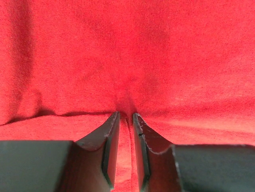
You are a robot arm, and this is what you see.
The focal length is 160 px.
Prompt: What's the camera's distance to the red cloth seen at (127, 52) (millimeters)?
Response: 124 mm

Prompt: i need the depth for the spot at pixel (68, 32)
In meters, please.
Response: 0.126 m

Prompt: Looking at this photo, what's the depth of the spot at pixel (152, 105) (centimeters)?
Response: 14.1 cm

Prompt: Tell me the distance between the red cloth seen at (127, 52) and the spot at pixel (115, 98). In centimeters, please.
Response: 4.6 cm

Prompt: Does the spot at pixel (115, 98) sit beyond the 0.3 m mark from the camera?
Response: Nope

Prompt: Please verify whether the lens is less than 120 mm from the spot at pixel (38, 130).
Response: Nope

